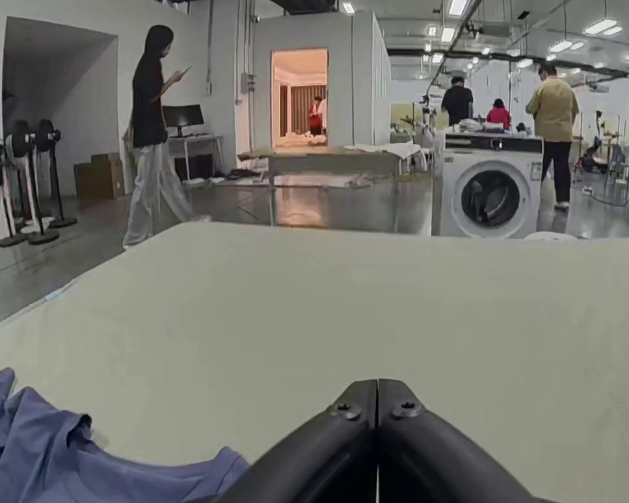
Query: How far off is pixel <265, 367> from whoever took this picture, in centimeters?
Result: 47.1
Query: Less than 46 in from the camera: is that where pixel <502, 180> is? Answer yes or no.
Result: No
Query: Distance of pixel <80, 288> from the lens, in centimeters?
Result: 68.7
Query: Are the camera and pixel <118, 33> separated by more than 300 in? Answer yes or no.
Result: No
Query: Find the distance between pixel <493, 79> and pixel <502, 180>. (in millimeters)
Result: 6417
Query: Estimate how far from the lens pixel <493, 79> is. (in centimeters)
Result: 676.0
